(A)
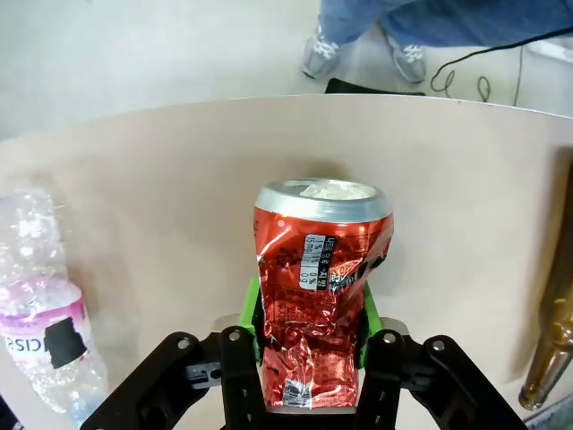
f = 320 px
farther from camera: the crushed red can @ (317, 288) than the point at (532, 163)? no
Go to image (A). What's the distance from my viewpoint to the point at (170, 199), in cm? About 15.0 cm.
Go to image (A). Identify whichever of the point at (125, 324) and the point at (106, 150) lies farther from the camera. The point at (125, 324).
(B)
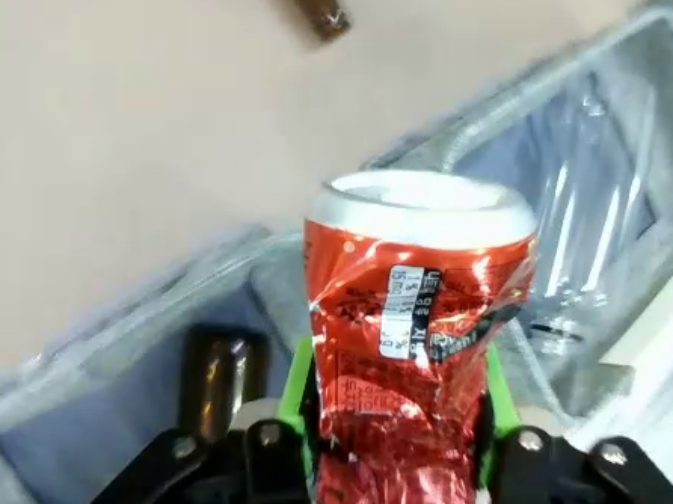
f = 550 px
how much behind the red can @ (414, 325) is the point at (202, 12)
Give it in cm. Something like 26.7 cm.
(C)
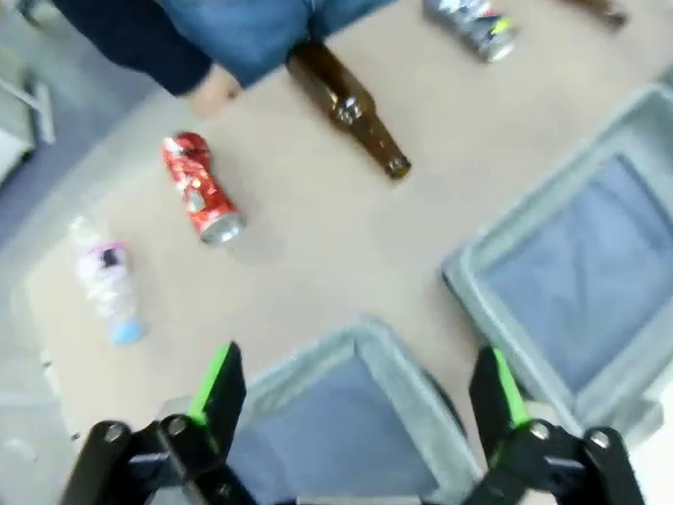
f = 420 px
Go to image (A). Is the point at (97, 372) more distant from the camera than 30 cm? no
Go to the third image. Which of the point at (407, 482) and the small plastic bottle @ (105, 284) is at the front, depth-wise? The point at (407, 482) is the nearer one.
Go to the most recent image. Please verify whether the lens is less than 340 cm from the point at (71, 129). yes
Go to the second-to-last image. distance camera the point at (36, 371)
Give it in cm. The point at (36, 371) sits about 33.3 cm away.
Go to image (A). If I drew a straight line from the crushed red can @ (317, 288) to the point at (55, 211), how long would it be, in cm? Close to 14.8 cm.
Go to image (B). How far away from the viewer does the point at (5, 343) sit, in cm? The camera is 32.8 cm from the point at (5, 343).
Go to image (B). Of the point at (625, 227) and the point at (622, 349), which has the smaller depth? Looks like the point at (622, 349).
